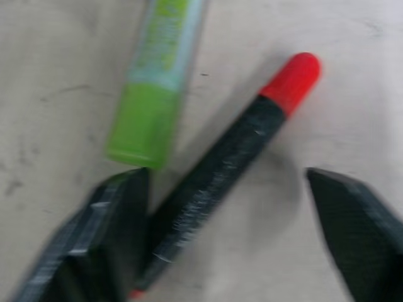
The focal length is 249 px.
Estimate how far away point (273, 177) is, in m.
0.104
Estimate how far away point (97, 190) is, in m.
0.070
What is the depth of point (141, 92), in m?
0.099
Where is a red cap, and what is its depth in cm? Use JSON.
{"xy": [295, 81], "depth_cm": 10.5}
